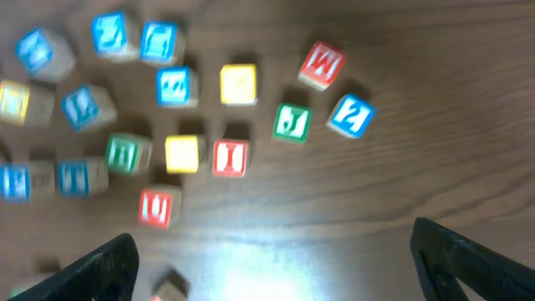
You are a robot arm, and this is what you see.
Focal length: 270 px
The forward offset of the blue block located at column 34, row 51 from the gripper's fingertips along the tool axis is 197 mm.
The forward offset of the yellow block located at column 238, row 74 from the gripper's fingertips along the tool axis is 178 mm.
The blue block located at column 34, row 51 is positioned to the gripper's left.
From the hand's current position, the yellow block located at column 238, row 74 is to the left.
